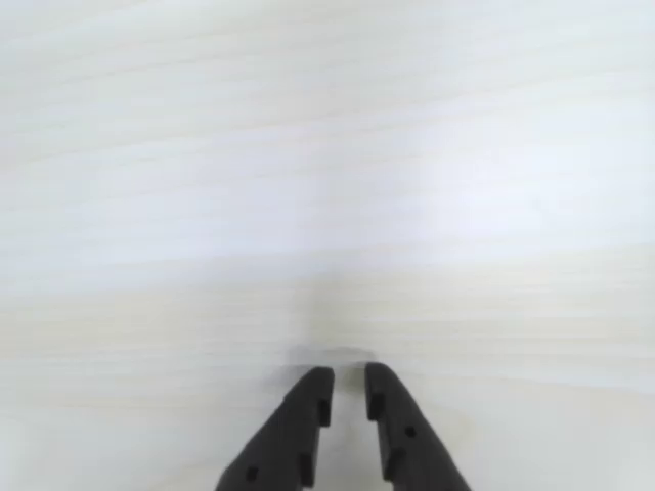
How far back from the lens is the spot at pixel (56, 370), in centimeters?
14.2
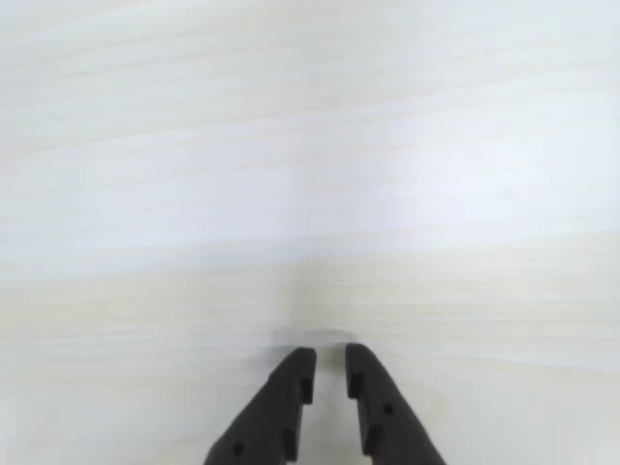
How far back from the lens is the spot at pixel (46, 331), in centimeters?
14.2
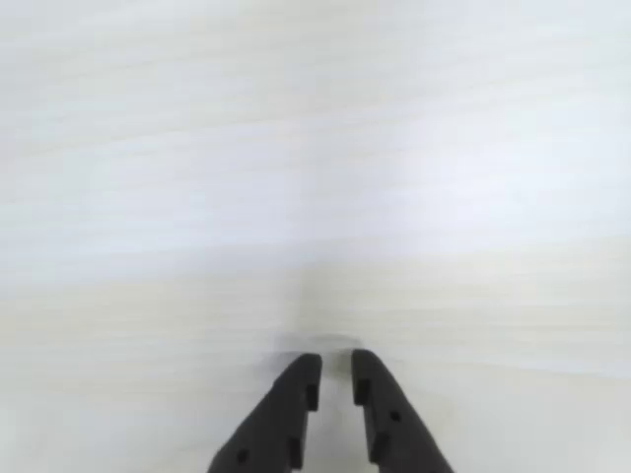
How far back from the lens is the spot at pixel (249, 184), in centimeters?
12.9
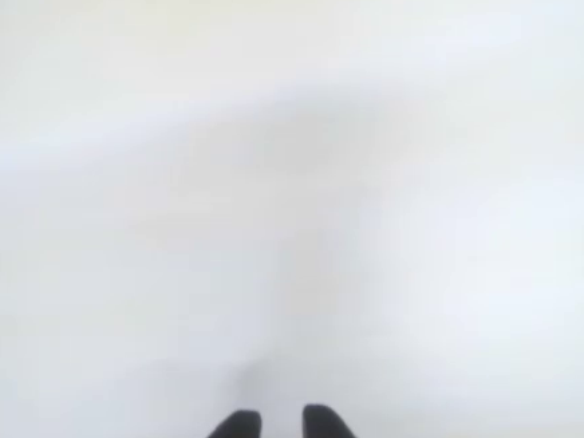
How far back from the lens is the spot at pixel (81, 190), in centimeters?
17.4
